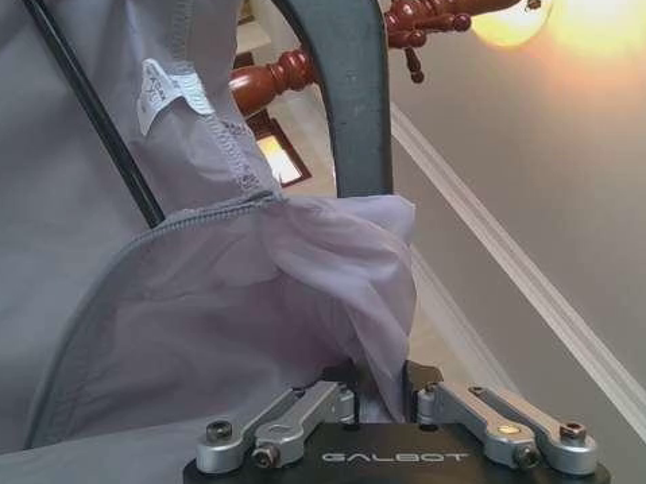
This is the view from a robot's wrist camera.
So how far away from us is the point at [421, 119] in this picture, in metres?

It's 3.476 metres away.

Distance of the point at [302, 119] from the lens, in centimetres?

Somewhere near 550.5 centimetres.

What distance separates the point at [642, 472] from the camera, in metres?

The point at [642, 472] sits about 2.465 metres away.

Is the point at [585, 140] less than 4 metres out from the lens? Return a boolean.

true

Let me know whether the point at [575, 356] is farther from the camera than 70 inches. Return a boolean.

true

